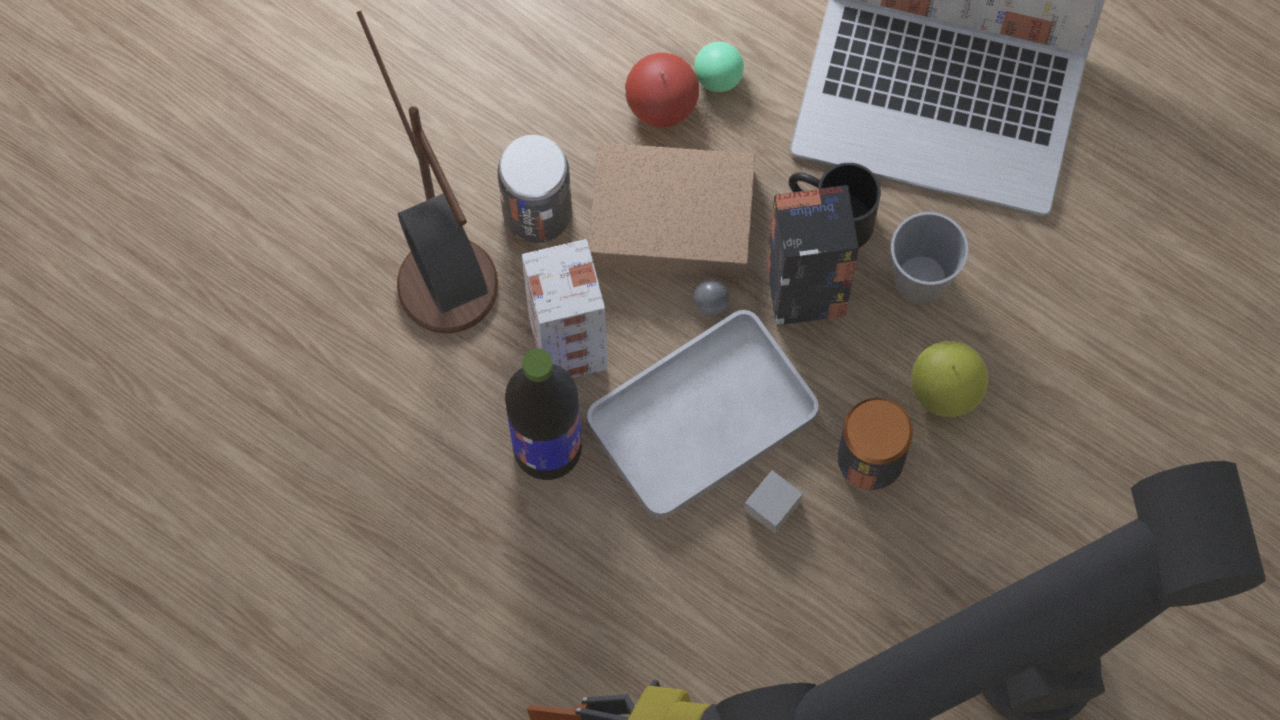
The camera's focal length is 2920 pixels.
What distance is the jar at pixel <535, 189> from the camera at? Answer: 3.15 m
Distance of pixel <578, 454> from the lens? Answer: 3.18 m
Let me know the depth of the cup at pixel <927, 256>. Answer: 3.27 m
